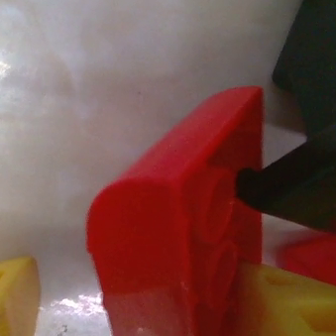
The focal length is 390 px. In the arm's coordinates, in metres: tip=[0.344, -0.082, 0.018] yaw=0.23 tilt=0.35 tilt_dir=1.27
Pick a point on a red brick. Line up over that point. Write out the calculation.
Red brick: pixel (176, 223)
Where the gripper would land: (133, 278)
Gap right in the picture ≈ 0.001 m
Gap up in the picture ≈ 0.025 m
Picture right, in the arm's axes = (cos(yaw), sin(yaw)) = (cos(0.23), sin(0.23)) = (0.974, 0.228)
Picture up, in the arm's axes = (-sin(yaw), cos(yaw)) = (-0.228, 0.974)
Move = gap right × picture right + gap up × picture up = 0.001 × (0.974, 0.228) + 0.025 × (-0.228, 0.974) = (-0.005, 0.025) m
New position = tip + move = (0.344, -0.082) + (-0.005, 0.025) = (0.339, -0.057) m
Length of the move = √((-0.005)² + 0.025²) = 0.025 m
Lined up already (within 0.02 m)? 0.025 ≥ 0.02, so no
